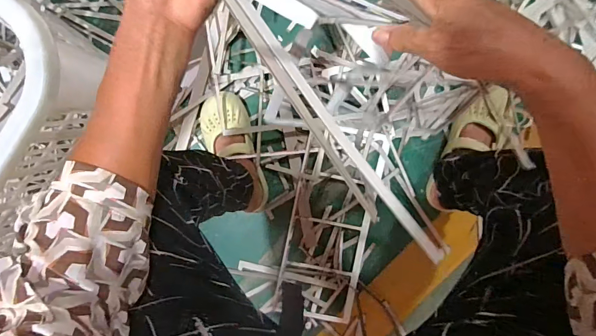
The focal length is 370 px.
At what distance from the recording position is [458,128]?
709 mm

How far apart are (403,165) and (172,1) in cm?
59.4

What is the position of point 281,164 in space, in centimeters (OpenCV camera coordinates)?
(-3.6, -0.8, 75.9)

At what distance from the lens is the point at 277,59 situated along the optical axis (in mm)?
279

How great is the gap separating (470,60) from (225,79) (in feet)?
1.849

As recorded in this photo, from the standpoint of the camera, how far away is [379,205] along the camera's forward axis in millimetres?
766

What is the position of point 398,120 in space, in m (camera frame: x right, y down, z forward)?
(0.196, -0.095, 0.741)

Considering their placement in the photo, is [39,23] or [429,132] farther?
[429,132]

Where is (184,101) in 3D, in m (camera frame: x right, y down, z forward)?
(-0.239, -0.139, 0.748)

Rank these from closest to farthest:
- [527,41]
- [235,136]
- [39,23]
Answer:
1. [527,41]
2. [39,23]
3. [235,136]

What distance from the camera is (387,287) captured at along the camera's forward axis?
81.4 cm

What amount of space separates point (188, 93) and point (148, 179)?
0.505m

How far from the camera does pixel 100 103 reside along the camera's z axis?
0.852ft

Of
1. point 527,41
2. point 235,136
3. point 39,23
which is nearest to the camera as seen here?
point 527,41

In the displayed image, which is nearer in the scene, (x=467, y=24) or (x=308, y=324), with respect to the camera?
(x=467, y=24)

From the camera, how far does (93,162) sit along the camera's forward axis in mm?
255

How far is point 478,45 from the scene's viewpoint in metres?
0.251

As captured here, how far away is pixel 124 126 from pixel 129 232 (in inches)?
3.15

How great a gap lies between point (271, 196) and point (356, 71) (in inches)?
12.21

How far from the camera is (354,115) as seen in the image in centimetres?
72.8

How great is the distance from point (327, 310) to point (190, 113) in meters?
0.500

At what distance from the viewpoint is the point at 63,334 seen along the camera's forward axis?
0.712 ft

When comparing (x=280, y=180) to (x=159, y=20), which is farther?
(x=280, y=180)
